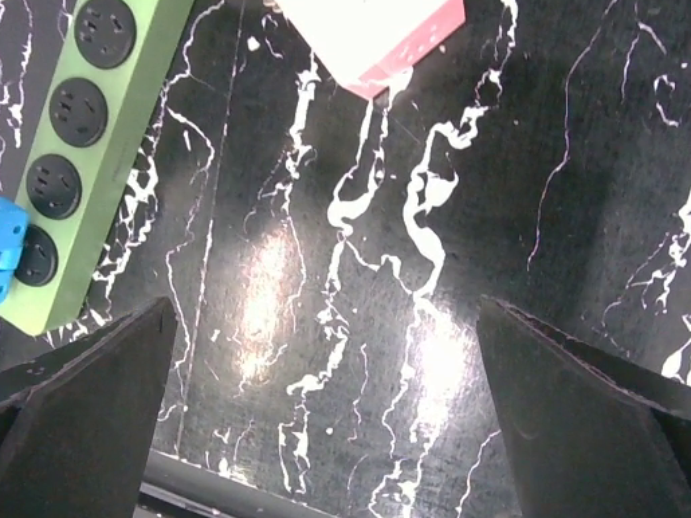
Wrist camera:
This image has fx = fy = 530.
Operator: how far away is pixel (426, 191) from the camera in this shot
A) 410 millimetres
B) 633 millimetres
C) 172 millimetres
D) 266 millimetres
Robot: D)
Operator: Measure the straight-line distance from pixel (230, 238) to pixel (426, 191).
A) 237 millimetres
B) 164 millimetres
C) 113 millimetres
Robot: C)
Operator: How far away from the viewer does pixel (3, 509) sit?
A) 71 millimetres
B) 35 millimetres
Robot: A)
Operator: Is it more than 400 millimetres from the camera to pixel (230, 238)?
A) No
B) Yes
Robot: A)
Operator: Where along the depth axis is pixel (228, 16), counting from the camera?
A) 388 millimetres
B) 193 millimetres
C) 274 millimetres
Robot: C)
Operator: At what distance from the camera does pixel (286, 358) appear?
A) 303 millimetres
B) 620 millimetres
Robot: A)
